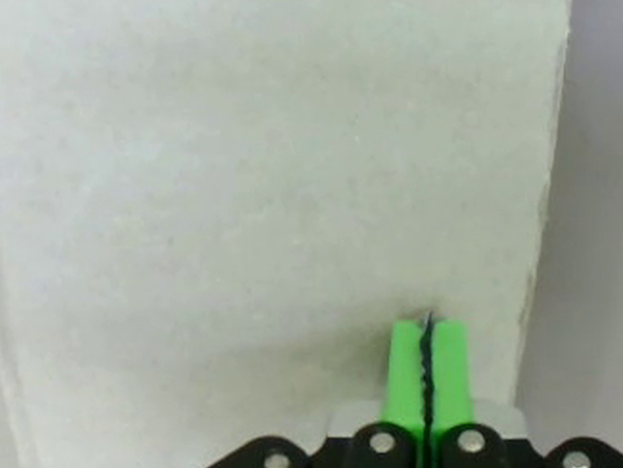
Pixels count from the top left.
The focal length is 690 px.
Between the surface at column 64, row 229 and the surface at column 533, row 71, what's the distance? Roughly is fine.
It comes to 0.10 m.
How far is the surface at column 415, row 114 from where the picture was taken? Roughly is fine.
The depth is 0.13 m.
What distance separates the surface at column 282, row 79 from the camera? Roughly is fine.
Around 0.13 m.
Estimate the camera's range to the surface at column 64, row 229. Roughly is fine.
About 0.13 m from the camera.
